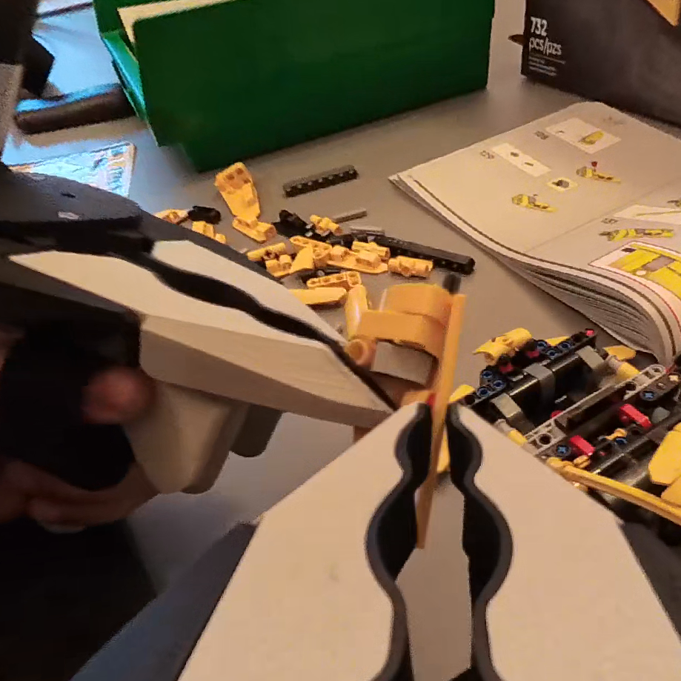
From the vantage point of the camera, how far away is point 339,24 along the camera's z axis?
49.9 cm

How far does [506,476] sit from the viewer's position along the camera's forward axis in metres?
0.100

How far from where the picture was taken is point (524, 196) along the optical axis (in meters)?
0.419

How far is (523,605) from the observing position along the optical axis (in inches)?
2.82

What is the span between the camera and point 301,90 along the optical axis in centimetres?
51.8

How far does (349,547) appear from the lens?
87 mm

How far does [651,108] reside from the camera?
0.475m

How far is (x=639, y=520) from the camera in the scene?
179 millimetres

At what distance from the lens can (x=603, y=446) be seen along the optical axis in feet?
0.686
